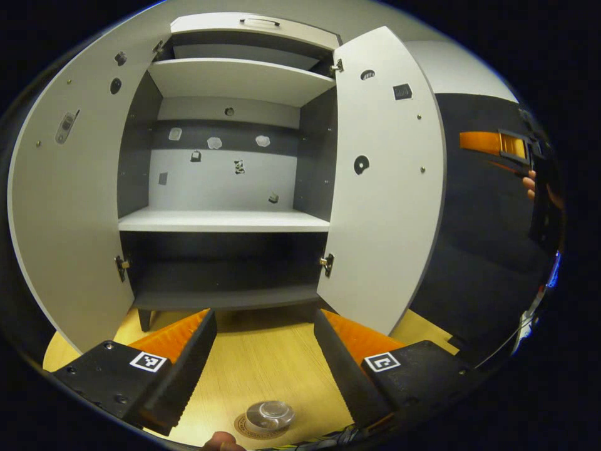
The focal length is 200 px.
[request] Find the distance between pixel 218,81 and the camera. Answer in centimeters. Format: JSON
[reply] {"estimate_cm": 38.3}
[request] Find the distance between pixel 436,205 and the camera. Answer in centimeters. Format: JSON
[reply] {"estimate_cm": 21.7}
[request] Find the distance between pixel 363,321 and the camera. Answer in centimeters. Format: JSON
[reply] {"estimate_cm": 30.9}
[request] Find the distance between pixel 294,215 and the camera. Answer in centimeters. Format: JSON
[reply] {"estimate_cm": 51.8}
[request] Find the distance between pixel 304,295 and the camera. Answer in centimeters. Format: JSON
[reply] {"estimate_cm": 42.9}
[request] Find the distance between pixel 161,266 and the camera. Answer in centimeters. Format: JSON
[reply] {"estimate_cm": 43.5}
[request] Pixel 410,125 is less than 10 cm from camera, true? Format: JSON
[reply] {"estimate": false}
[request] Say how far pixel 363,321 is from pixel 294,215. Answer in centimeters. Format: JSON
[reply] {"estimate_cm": 33.2}
